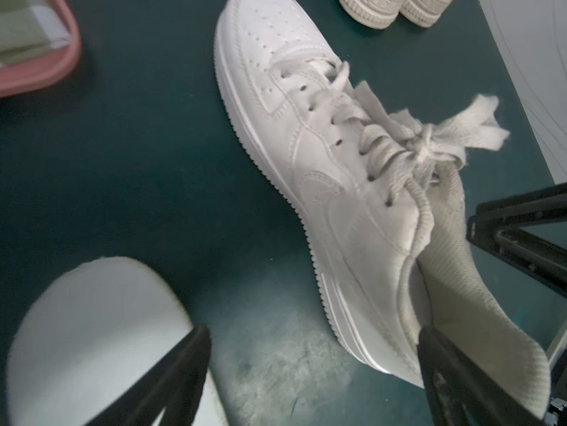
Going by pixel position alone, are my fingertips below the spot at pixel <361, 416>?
No.
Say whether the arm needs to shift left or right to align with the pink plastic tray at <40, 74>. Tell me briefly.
Left, judging by the image.
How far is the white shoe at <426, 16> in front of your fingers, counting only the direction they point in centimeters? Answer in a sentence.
That'd be 27.1 cm.
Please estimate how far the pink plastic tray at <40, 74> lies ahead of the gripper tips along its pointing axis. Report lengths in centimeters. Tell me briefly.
8.3 cm or so.
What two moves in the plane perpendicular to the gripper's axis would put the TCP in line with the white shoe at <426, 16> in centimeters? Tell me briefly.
About 12.5 cm to the right and 14.8 cm up.
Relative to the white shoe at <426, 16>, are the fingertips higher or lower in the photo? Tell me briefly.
The fingertips are lower in the photo.
